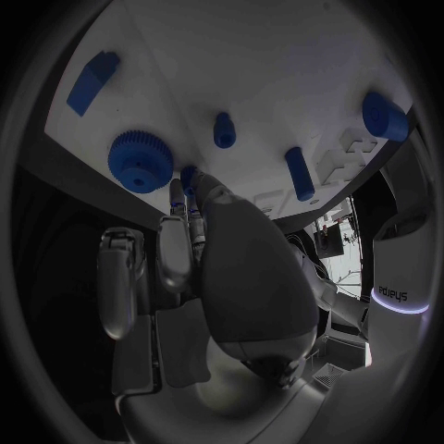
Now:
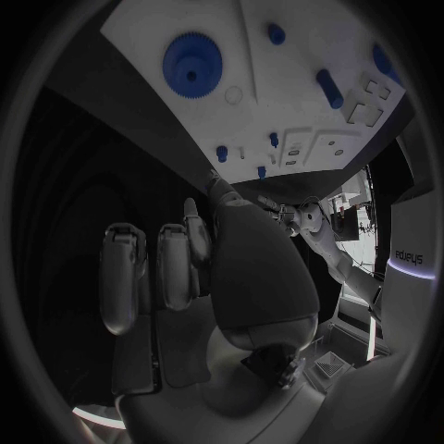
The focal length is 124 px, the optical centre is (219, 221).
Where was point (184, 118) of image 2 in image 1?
[147, 199]
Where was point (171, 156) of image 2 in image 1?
[142, 221]
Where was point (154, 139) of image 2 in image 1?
[122, 210]
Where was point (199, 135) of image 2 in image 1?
[165, 209]
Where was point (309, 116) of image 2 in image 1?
[280, 182]
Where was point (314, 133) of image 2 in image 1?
[287, 193]
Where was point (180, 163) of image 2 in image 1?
[152, 225]
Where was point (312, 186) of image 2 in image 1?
[290, 224]
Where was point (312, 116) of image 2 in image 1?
[283, 181]
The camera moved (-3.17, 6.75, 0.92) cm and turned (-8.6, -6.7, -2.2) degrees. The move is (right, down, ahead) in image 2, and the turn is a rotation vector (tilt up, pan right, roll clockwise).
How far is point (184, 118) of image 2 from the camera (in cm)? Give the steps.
Same point in image 1: (147, 199)
Lens distortion: too large to triangulate
Depth ≈ 15.5 cm
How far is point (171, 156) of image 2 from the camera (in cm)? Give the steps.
Same point in image 1: (142, 221)
Lens distortion: too large to triangulate
Depth ≈ 23.7 cm
